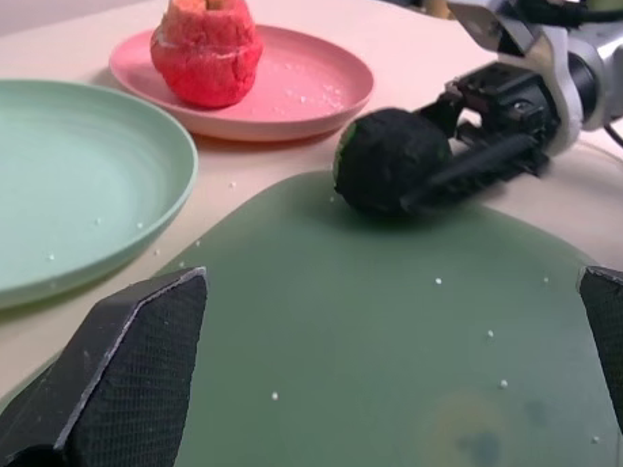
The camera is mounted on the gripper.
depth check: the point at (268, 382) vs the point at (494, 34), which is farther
The point at (494, 34).

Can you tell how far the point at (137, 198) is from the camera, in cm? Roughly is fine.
29 centimetres.

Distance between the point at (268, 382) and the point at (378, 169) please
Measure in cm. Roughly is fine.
12 centimetres.

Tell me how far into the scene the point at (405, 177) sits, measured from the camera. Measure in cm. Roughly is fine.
26 centimetres.

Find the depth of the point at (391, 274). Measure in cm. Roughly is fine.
26 centimetres.

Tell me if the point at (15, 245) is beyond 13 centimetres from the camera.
Yes.

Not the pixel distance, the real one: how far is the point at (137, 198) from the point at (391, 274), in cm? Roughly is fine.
14 centimetres.

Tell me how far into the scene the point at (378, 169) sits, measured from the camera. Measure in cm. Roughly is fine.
27 centimetres.

